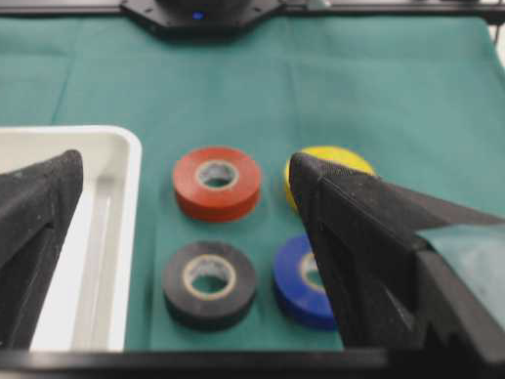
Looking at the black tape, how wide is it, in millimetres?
65

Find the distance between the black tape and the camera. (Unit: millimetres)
421

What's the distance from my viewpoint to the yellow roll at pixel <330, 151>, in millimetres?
546

